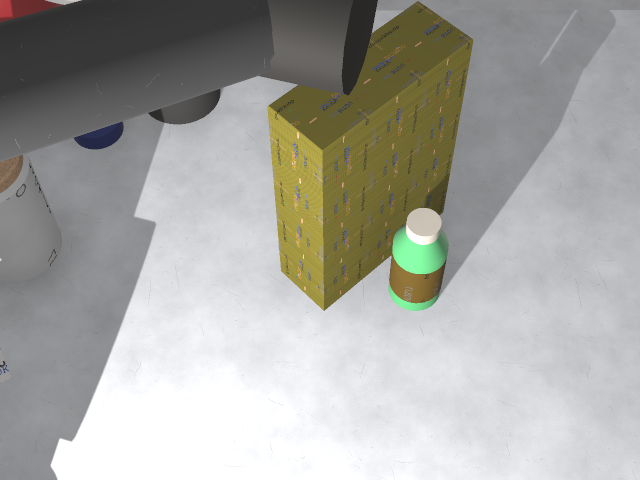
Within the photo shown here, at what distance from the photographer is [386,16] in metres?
1.114

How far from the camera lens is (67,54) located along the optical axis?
378 mm

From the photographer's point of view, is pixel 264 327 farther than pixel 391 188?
Yes

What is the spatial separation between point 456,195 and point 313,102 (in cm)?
29.6

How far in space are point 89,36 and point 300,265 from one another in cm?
50.7

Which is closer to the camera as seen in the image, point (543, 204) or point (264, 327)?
point (264, 327)

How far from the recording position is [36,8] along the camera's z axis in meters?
1.074

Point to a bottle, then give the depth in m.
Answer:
[418,261], 0.830 m

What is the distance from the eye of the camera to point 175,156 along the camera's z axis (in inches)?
39.49

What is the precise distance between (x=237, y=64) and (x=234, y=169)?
576mm

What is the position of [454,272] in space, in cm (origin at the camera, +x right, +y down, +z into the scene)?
(13.1, 3.2, 92.2)

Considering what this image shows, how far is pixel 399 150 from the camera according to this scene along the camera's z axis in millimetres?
790

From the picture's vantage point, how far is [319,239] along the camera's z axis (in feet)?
2.628

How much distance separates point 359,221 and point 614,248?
0.280 meters

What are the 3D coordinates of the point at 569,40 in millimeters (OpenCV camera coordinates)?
(287, -230, 1090)

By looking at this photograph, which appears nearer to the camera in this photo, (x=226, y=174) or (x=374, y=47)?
(x=374, y=47)

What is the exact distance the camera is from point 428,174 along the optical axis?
34.20 inches

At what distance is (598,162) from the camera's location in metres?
0.994
